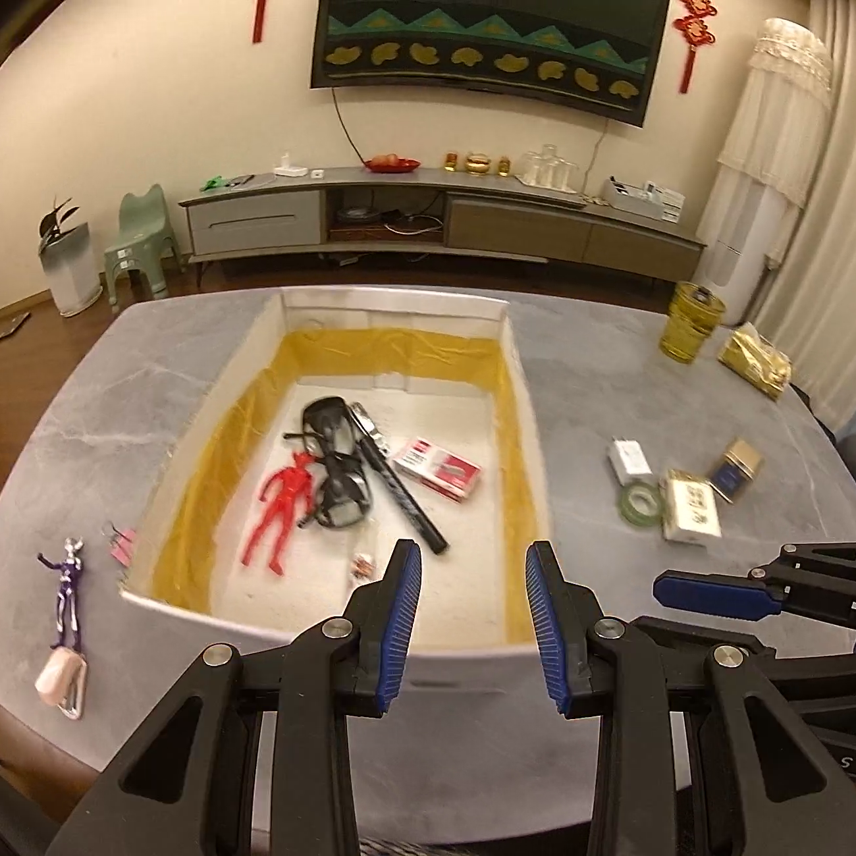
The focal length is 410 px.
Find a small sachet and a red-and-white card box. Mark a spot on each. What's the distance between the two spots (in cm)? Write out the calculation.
Small sachet: pixel (363, 567), depth: about 28.8 cm
Red-and-white card box: pixel (437, 465), depth: about 35.9 cm
Gap across the image: about 9.0 cm
Depth gap = 35.9 - 28.8 = 7.1 cm
Total distance = sqrt(gap across the image^2 + depth gap^2) = sqrt(9.0^2 + 7.1^2) = 11.5 cm
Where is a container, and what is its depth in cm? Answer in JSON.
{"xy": [526, 422], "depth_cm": 27.2}
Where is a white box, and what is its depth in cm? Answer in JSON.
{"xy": [692, 514], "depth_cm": 34.4}
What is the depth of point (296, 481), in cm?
32.7
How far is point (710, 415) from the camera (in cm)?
50.0
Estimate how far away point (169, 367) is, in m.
0.428
